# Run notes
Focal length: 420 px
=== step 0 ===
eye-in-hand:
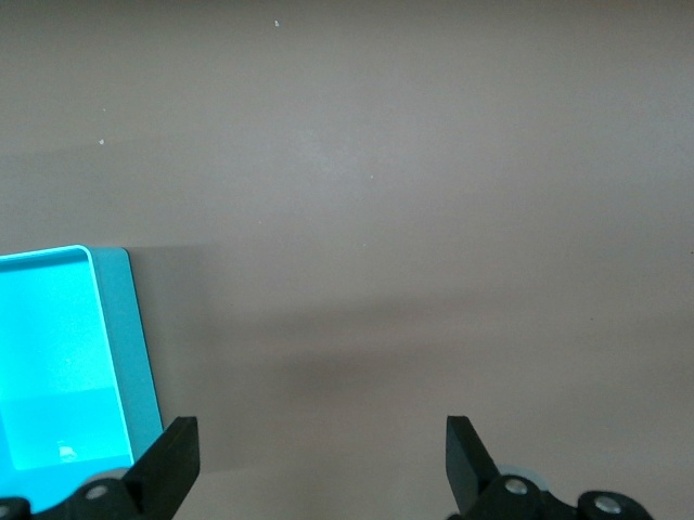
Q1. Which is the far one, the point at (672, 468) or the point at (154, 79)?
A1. The point at (672, 468) lies farther out.

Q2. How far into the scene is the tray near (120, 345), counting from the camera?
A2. Depth: 528 mm.

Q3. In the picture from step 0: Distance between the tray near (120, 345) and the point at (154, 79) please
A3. I get 350 mm.

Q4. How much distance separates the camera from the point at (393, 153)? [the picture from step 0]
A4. Depth: 568 mm.

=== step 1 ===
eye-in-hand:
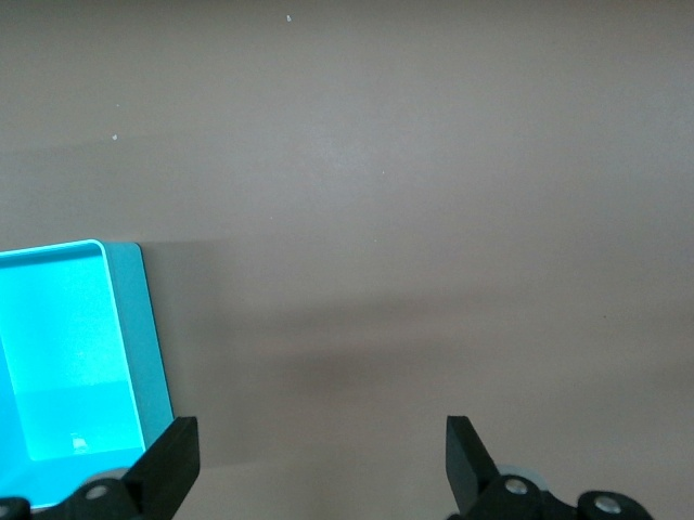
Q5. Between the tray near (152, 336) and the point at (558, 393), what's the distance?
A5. roughly 589 mm

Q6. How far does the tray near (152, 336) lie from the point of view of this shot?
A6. Close to 587 mm.

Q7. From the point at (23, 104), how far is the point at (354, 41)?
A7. Approximately 450 mm.

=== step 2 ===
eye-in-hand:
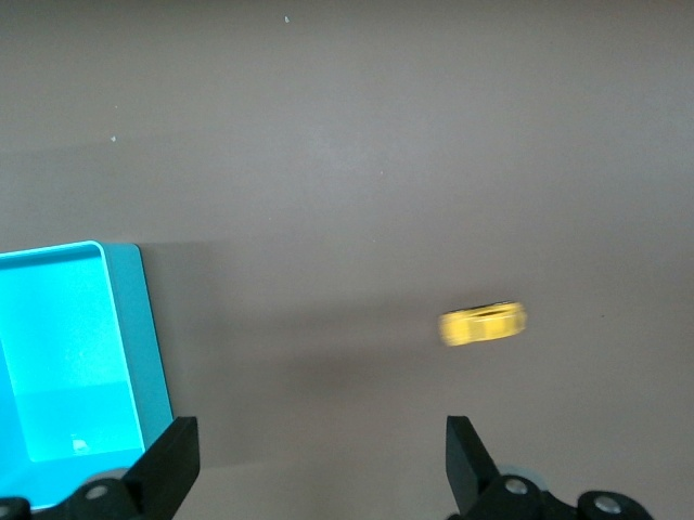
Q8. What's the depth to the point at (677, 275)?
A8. Approximately 589 mm.

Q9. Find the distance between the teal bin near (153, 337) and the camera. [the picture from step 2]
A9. Maybe 589 mm.

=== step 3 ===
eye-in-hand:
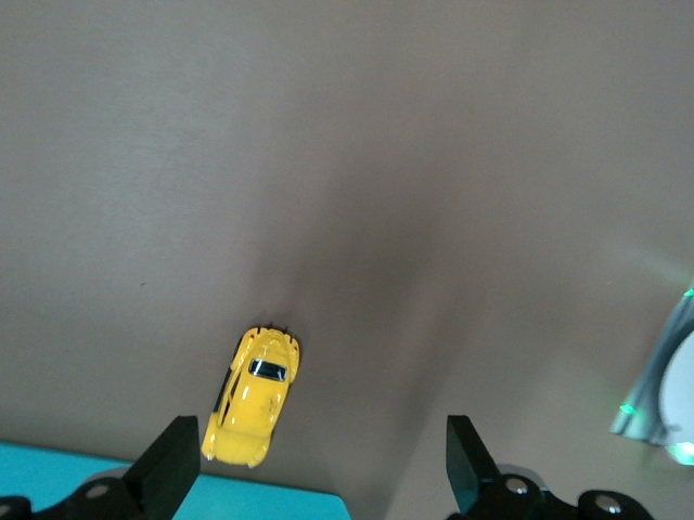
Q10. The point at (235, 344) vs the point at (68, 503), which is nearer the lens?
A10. The point at (68, 503) sits closer.

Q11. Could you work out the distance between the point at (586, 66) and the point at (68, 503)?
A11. ~406 mm

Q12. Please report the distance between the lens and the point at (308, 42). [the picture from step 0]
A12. The camera is 548 mm from the point at (308, 42).

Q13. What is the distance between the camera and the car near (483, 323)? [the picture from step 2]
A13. Roughly 570 mm.

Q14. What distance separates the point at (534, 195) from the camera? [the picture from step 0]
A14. Roughly 578 mm from the viewpoint.

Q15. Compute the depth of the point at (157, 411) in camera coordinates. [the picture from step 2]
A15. It's about 575 mm away.

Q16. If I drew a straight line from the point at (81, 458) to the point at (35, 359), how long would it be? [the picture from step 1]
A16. They're about 163 mm apart.

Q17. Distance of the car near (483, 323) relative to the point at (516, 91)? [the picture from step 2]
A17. Close to 314 mm.

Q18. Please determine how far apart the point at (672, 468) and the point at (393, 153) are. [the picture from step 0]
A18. It's about 633 mm.

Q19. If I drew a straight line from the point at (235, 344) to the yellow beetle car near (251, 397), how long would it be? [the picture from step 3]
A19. That's roughly 43 mm.

